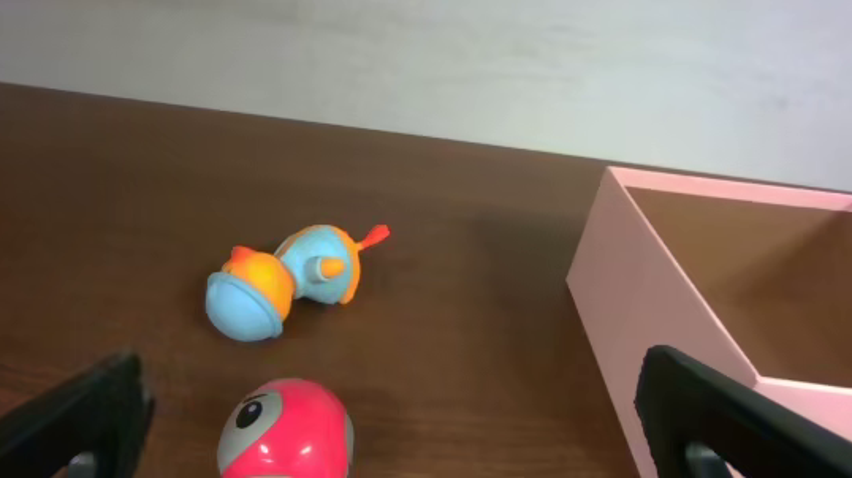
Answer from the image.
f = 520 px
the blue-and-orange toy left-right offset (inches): left: 2.2
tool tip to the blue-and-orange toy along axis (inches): 8.0
